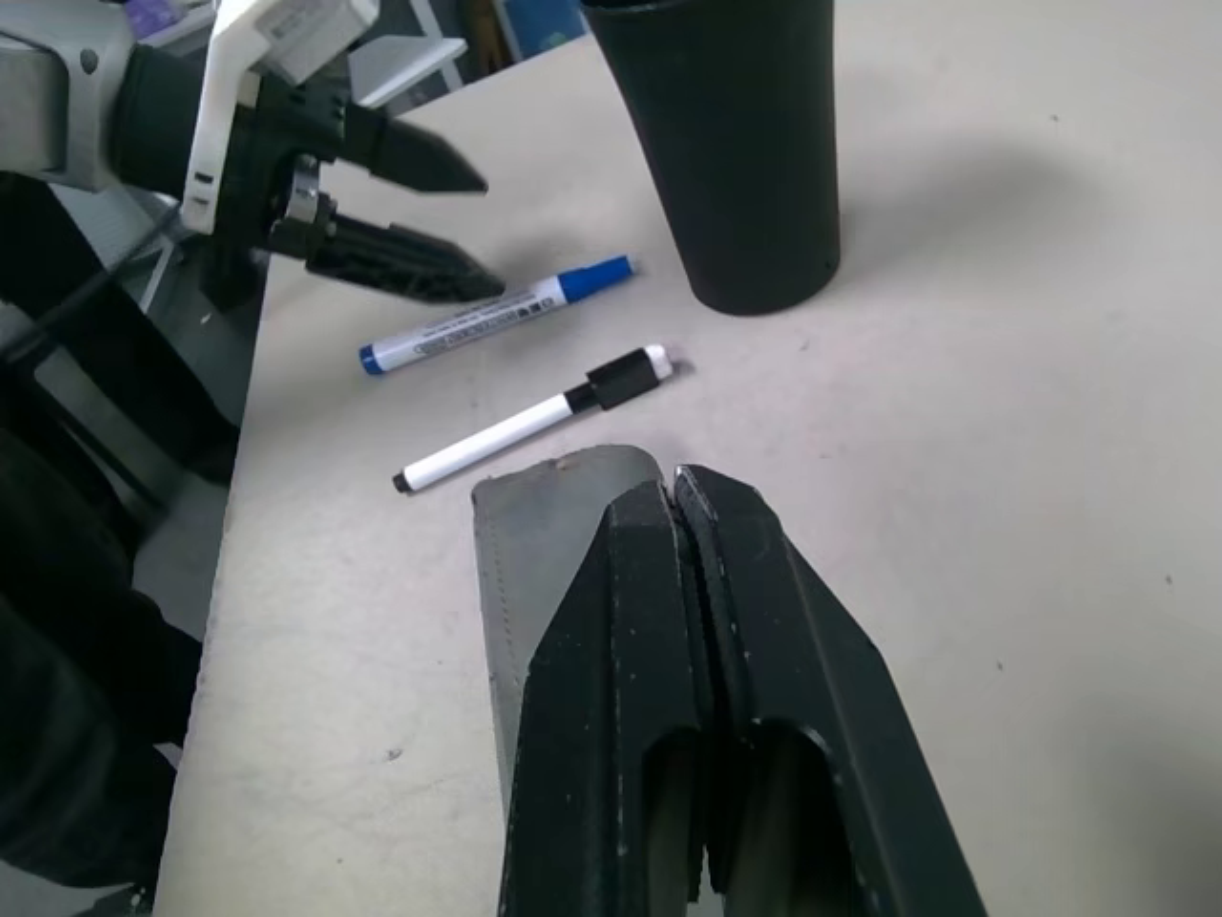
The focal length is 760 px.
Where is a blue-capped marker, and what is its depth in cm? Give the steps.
Location: (566, 287)
Edges: (364, 363), (631, 265)
Size in pixels = sqrt((631 - 364)^2 + (363 - 265)^2) = 284 px
True size ≈ 12.6 cm
Distance from the camera = focal length * true size / size in pixels = 760 * 12.6 / 284 = 33.7 cm
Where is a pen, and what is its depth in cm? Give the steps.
Location: (638, 371)
Edges: (395, 486), (670, 357)
Size in pixels = sqrt((670 - 395)^2 + (486 - 357)^2) = 304 px
True size ≈ 11.1 cm
Distance from the camera = focal length * true size / size in pixels = 760 * 11.1 / 304 = 27.8 cm
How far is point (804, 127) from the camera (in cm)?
24.4
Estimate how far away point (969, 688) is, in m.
0.174
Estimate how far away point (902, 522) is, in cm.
20.9
